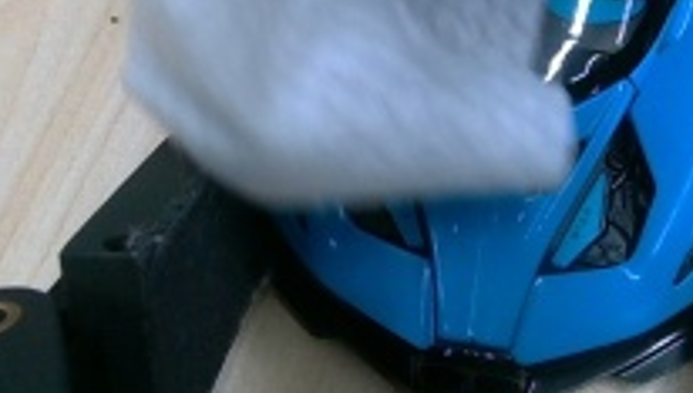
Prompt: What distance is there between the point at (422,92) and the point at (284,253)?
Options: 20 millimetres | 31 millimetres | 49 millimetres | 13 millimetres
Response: 31 millimetres

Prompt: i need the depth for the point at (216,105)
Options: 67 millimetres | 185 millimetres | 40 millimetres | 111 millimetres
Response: 67 millimetres

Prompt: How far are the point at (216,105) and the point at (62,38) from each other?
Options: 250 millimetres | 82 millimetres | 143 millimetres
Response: 82 millimetres

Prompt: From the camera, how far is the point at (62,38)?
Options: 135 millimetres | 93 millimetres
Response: 135 millimetres

